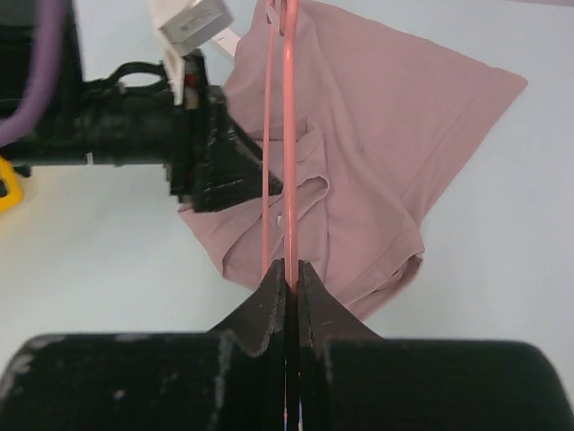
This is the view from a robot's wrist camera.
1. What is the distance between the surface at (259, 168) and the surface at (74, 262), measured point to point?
around 11.1 inches
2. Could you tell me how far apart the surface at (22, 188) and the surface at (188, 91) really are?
around 14.6 inches
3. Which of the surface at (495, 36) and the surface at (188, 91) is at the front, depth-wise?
the surface at (188, 91)
